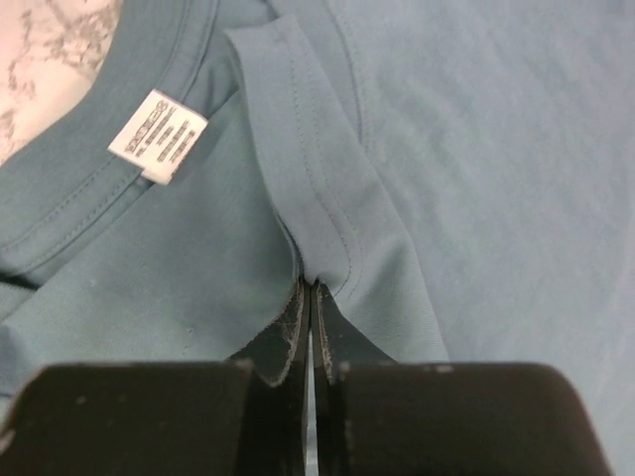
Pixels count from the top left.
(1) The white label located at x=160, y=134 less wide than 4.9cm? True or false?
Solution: true
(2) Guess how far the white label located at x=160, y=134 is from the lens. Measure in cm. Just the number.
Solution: 12.5
